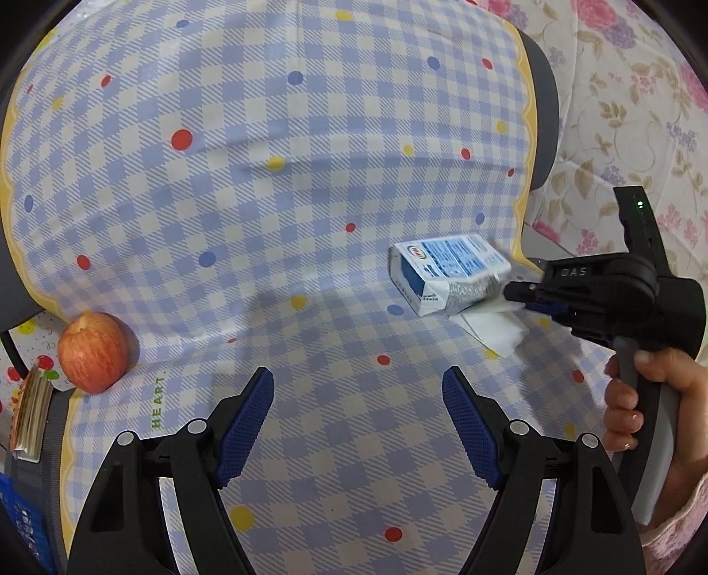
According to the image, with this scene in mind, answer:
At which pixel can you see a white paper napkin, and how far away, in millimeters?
(496, 334), 230 millimeters

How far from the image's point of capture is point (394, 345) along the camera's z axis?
0.214m

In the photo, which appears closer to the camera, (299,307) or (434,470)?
(434,470)

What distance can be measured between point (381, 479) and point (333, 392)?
69 millimetres

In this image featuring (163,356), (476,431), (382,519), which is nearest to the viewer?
(476,431)

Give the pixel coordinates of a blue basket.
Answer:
[22, 531]

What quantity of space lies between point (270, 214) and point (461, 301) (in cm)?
18.1

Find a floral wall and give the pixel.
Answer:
(642,111)

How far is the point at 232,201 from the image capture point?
6.97 inches

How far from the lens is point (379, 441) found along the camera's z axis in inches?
5.91

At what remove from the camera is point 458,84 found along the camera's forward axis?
0.190 m

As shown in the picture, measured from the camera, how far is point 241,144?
155 mm

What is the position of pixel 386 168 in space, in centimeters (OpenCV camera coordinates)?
(2.5, -11.4, 21.3)

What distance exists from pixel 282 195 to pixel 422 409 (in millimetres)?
187

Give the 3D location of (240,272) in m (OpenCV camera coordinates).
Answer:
(-0.100, -0.025, 0.219)

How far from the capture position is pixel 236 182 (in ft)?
0.559

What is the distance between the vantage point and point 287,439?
0.510 feet

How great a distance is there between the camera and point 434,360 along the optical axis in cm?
20.5

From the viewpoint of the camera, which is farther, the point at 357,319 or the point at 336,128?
the point at 357,319

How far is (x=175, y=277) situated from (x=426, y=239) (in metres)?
0.242

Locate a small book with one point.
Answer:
(31, 418)

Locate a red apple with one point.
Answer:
[91, 352]

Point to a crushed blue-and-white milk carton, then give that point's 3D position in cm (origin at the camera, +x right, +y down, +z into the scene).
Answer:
(447, 272), at (8.3, -2.6, 23.7)
